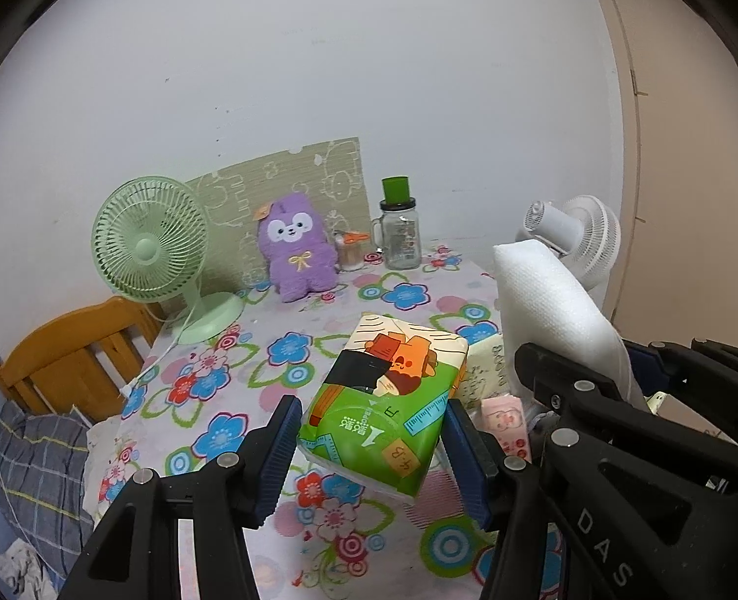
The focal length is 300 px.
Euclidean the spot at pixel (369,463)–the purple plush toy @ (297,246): 51.9 cm.
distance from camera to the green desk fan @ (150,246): 37.4 cm.
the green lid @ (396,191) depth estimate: 56.0 cm.
